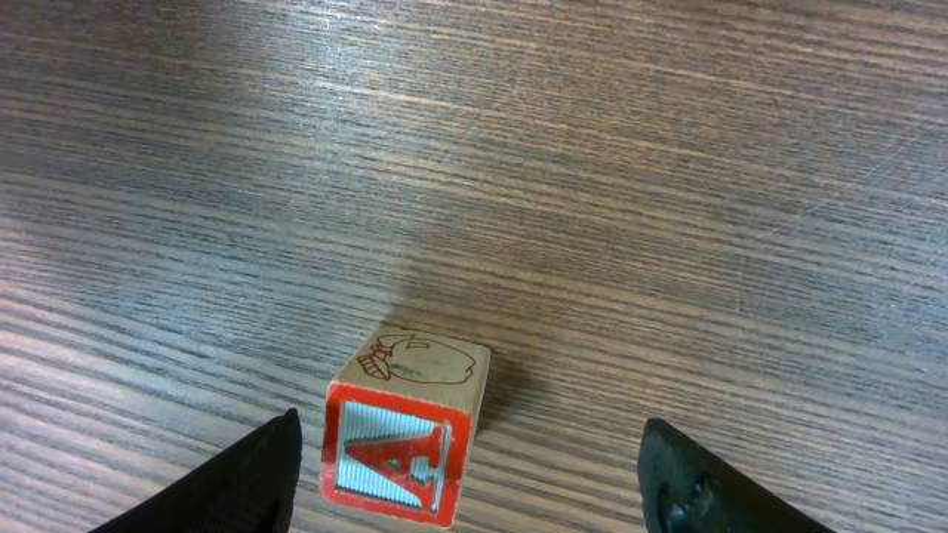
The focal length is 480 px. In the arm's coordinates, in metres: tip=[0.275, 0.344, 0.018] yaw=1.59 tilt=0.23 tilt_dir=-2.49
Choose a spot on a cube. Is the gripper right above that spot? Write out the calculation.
Cube: pixel (406, 390)
Going straight down, the gripper lands at: (468, 441)
Offset right in the image ≈ -0.013 m
Offset up in the image ≈ 0.009 m
Image right, in the arm's axes = (cos(yaw), sin(yaw)) = (cos(1.59), sin(1.59)) = (-0.019, 1.000)
Image up, in the arm's axes = (-sin(yaw), cos(yaw)) = (-1.000, -0.019)
Move = offset right × image right + offset up × image up = -0.013 × (-0.019, 1.000) + 0.009 × (-1.000, -0.019) = (-0.009, -0.013) m
Target = tip + move = (0.275, 0.344) + (-0.009, -0.013) = (0.266, 0.331) m
Distance to move = √((-0.009)² + (-0.013)²) = 0.016 m
Lined up (within 0.02 m)? 0.016 < 0.02, so yes
